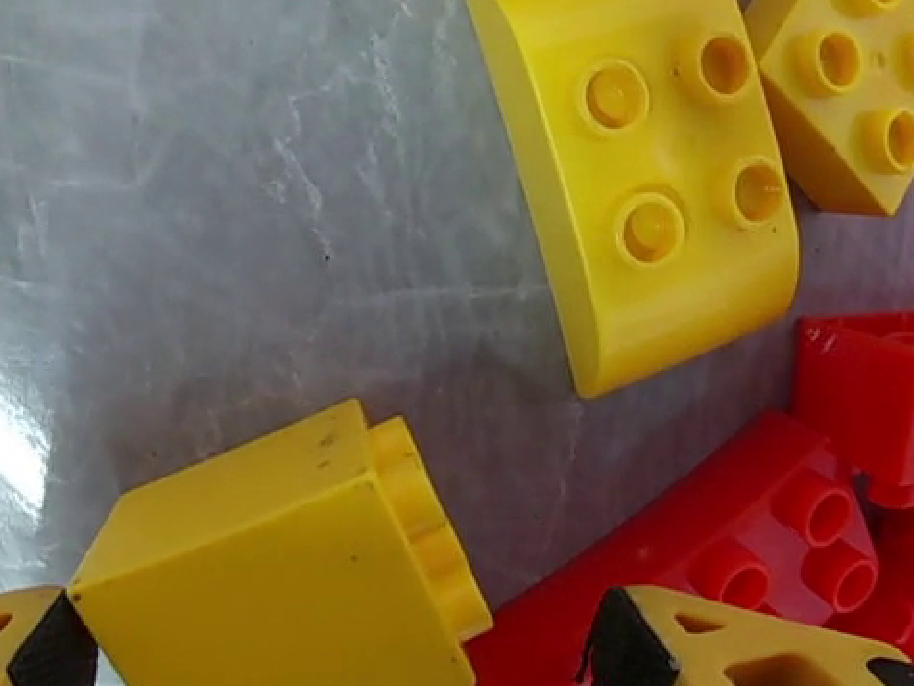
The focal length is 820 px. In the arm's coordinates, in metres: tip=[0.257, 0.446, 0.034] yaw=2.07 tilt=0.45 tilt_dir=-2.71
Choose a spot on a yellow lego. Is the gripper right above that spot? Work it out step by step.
Yellow lego: pixel (277, 602)
Going straight down, the gripper lands at: (356, 630)
Offset right in the image ≈ -0.009 m
Offset up in the image ≈ 0.009 m
Image right, in the arm's axes = (cos(yaw), sin(yaw)) = (cos(2.07), sin(2.07)) = (-0.479, 0.878)
Image up, in the arm's axes = (-sin(yaw), cos(yaw)) = (-0.878, -0.479)
Move = offset right * image right + offset up * image up = -0.009 * (-0.479, 0.878) + 0.009 * (-0.878, -0.479) = (-0.004, -0.012) m
New position = tip + move = (0.257, 0.446) + (-0.004, -0.012) = (0.253, 0.434) m
Length of the move = sqrt((-0.004)^2 + (-0.012)^2) = 0.013 m
Lined up (within 0.02 m)? 0.013 < 0.02, so yes
